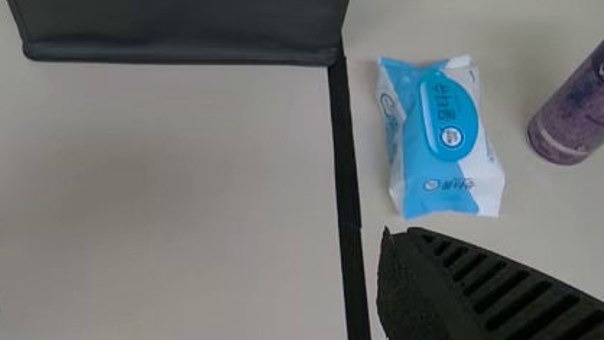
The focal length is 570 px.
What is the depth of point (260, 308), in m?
0.440
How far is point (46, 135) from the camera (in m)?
0.502
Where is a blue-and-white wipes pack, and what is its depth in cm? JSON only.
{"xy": [447, 167], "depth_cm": 44.1}
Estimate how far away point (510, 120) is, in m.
0.517
